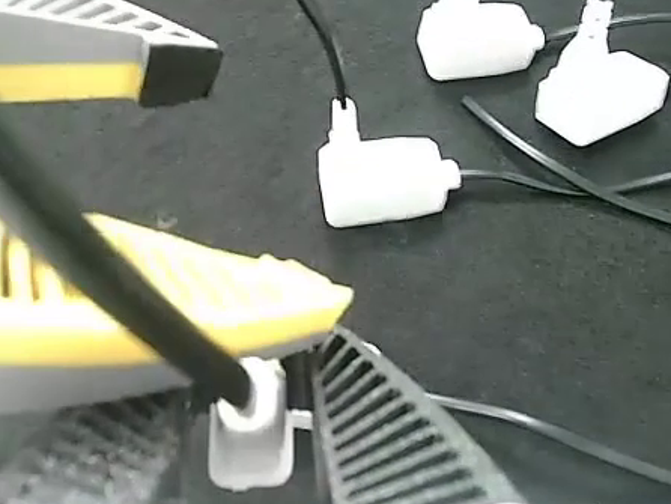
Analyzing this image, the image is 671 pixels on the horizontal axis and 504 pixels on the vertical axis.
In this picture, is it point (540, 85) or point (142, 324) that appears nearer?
point (142, 324)

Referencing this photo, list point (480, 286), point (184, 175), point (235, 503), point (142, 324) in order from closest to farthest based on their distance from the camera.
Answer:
point (142, 324) → point (235, 503) → point (480, 286) → point (184, 175)

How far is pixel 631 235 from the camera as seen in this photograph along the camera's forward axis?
0.279 meters

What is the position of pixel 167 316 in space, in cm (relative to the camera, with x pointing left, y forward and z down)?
(1.8, 7.2, 0.7)

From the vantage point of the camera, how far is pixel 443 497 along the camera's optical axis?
0.086 metres

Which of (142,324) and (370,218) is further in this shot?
(370,218)

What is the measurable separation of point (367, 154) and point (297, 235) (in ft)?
0.144

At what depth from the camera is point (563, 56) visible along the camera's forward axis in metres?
0.294

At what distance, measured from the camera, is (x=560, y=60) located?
324 millimetres

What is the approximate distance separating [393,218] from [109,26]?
0.173 m

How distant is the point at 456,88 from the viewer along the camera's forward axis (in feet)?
1.041

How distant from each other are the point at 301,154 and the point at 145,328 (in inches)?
9.27

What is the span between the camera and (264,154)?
0.301 metres

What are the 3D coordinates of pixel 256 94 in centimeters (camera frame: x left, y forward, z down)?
(3.7, 31.7, -7.4)

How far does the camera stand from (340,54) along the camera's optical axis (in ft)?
1.077

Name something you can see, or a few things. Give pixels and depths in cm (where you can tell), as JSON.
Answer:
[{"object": "small white plug", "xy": [247, 441], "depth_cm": 11.5}, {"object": "black cord", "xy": [26, 194]}]

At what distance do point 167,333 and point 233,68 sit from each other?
272mm

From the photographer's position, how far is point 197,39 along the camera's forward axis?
13.4 centimetres
